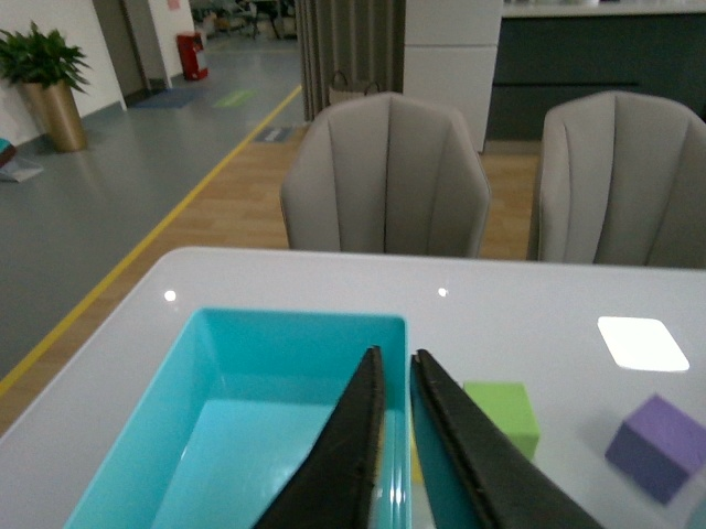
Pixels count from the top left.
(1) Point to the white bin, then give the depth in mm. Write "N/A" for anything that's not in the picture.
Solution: N/A
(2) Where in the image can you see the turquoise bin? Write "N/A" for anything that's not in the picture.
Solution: (166, 398)
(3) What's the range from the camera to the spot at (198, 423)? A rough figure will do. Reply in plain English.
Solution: The depth at the spot at (198, 423) is 481 millimeters.
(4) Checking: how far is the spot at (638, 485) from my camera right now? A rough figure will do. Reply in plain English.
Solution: The spot at (638, 485) sits 411 millimeters from the camera.
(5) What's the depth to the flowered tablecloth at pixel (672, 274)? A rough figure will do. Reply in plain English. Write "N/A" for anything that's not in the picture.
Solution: N/A
